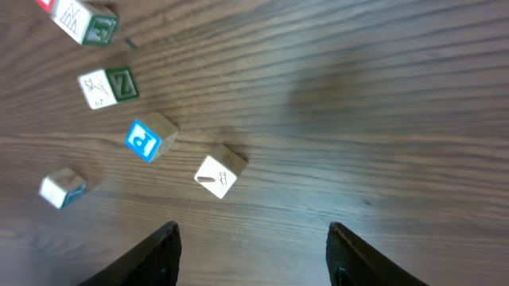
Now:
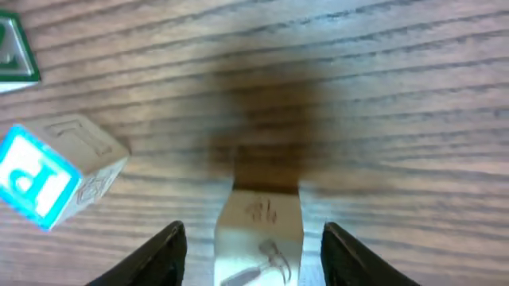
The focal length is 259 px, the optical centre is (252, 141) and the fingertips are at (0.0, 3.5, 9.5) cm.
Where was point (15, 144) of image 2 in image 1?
[135, 127]
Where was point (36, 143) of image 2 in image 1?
[143, 126]
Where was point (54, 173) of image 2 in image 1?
[150, 138]
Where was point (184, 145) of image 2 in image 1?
[204, 126]
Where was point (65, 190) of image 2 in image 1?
[154, 146]
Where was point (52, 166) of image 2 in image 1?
[150, 135]
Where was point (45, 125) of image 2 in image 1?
[145, 119]
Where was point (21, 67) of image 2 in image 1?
[132, 91]
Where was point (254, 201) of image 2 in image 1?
[228, 153]
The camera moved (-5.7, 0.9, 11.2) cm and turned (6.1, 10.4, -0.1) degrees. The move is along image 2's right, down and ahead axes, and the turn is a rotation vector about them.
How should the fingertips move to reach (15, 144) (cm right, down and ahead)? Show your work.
Match in image 1: (135, 127)
Lens distortion: small
With the camera's turn undone = (135, 127) rotated by (-6.1, -10.4, 0.1) degrees = (73, 154)
Disparity in x = 73 − 15 = 58 px
Pixels from centre = 73 − 252 = -179 px
Depth = (focal length × move right − pixels from centre × move ahead) / disparity = (259 × (-5.7) − (-179) × 11.2) / 58 = (-1476.3 − (-2004.8)) / 58 = 528.5 / 58 = 9.1 cm
Right of the camera = (x − centre x) × depth / focal length = (15 − 252) × 9.1 / 259 = -8.3 cm
Down from the camera = (y − centre y) × depth / focal length = (144 − 141) × 9.1 / 259 = 0.1 cm
From the fingertips = (right, down, depth) − fingertips = (-8.3, 0.1, 9.1) − (0.0, 3.5, 9.5) = (-8.3, -3.4, -0.4) cm
Between the fingers? no
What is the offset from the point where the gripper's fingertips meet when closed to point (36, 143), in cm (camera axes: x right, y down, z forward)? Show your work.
Match in image 1: (143, 126)
Lens distortion: small
With the camera's turn undone = (143, 126) rotated by (-6.1, -10.4, 0.1) degrees = (82, 153)
Disparity in x = 82 − 36 = 46 px
Pixels from centre = 82 − 252 = -170 px
Depth = (focal length × move right − pixels from centre × move ahead) / disparity = (259 × (-5.7) − (-170) × 11.2) / 46 = (-1476.3 − (-1904)) / 46 = 427.7 / 46 = 9.3 cm
Right of the camera = (x − centre x) × depth / focal length = (36 − 252) × 9.3 / 259 = -7.8 cm
Down from the camera = (y − centre y) × depth / focal length = (143 − 141) × 9.3 / 259 = 0.1 cm
From the fingertips = (right, down, depth) − fingertips = (-7.8, 0.1, 9.3) − (0.0, 3.5, 9.5) = (-7.8, -3.4, -0.2) cm
Between the fingers? no
